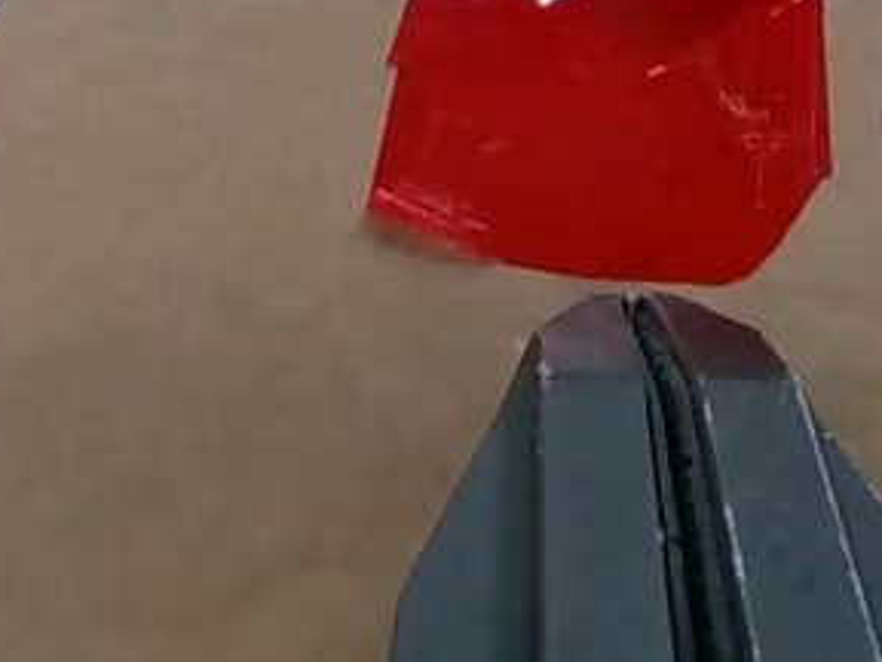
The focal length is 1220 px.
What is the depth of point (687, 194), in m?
0.117
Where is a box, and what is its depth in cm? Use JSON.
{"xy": [44, 565], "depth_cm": 9.8}
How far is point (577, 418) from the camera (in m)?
0.072
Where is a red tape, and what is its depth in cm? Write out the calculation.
Location: (617, 121)
Edges: (389, 108), (826, 132)
Size in pixels = √((826 - 389)² + (132 - 108)²) = 438 px
Physical size ≈ 4.5 cm
Depth = focal length × physical size / size in pixels = 1220 × 4.5 / 438 = 12.5 cm
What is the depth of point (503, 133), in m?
0.124
